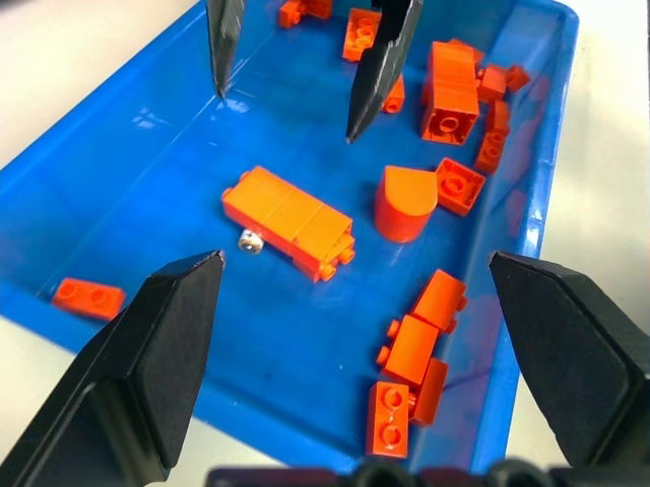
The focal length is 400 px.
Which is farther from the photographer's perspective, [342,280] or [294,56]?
[294,56]

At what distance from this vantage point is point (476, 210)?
250 mm

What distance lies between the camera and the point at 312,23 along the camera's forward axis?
13.10 inches

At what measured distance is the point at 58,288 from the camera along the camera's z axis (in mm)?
188

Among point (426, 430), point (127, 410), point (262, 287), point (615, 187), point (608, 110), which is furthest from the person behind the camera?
point (608, 110)

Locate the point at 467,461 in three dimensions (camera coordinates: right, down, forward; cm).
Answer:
(4.8, 7.2, 13.3)

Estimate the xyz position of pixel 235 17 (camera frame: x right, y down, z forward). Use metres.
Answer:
(-0.038, -0.096, 0.167)

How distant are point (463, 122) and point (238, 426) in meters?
0.228

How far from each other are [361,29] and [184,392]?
0.319 m

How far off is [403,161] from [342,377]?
147 mm

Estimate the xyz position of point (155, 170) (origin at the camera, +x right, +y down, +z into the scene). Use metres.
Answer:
(-0.103, -0.046, 0.244)

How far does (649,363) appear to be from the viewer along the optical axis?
0.207 feet

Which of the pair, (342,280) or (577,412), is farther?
(342,280)

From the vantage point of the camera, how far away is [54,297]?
18.7cm

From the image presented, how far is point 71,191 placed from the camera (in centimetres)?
19.4

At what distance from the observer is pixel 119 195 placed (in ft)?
0.747

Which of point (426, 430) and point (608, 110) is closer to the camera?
point (426, 430)

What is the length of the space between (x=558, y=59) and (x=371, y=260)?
0.598ft

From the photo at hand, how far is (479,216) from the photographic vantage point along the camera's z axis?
245 millimetres

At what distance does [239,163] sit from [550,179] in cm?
17.7

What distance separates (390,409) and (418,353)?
0.031 metres

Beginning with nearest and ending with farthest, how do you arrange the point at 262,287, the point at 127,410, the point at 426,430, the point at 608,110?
the point at 127,410
the point at 426,430
the point at 262,287
the point at 608,110

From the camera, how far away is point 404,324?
19.6cm
